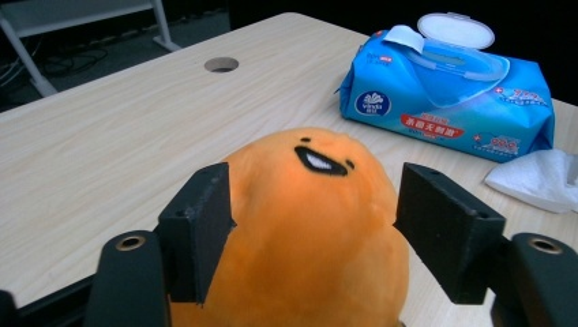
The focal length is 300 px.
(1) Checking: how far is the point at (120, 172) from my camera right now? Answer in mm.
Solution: Around 275 mm.
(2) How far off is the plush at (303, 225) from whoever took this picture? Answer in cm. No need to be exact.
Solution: Close to 12 cm.
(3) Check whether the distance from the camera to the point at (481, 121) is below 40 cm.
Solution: yes
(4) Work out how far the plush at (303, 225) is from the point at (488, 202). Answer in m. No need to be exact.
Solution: Around 0.22 m.
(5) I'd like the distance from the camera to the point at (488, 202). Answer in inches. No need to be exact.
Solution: Its depth is about 10 in.
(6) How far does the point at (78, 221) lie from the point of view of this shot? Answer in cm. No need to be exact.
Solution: The depth is 24 cm.
